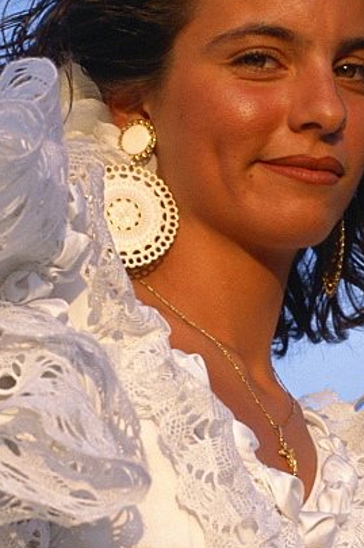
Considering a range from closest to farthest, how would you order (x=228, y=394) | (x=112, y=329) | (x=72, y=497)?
(x=72, y=497)
(x=112, y=329)
(x=228, y=394)

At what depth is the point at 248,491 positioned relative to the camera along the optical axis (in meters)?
1.54

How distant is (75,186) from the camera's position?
1.64 metres

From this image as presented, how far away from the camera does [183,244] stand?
2.00 meters

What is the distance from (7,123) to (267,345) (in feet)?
3.00

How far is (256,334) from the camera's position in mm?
2098

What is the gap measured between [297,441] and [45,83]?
32.4 inches

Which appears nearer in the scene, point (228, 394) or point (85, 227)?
point (85, 227)

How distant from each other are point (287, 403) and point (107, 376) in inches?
31.8

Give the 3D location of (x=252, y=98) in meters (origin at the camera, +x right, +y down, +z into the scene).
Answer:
(0.09, -0.23, 1.92)

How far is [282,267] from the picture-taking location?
82.5 inches

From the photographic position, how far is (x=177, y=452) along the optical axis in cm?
154

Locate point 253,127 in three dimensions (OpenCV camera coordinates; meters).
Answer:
(0.10, -0.19, 1.91)

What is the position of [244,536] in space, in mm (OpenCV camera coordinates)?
(66, 278, 1492)

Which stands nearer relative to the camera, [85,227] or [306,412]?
[85,227]

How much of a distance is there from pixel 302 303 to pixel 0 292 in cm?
114

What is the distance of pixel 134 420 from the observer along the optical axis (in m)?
1.37

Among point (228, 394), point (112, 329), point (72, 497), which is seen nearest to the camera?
point (72, 497)

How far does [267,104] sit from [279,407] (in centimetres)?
45

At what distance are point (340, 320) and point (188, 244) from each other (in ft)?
1.97

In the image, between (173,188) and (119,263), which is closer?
(119,263)

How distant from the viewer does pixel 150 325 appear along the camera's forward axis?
63.8 inches

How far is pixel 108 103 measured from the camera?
2085mm
